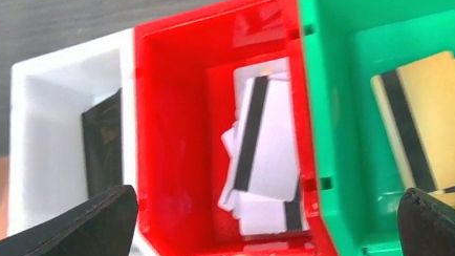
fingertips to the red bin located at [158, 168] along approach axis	9.7 centimetres
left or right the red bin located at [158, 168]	left
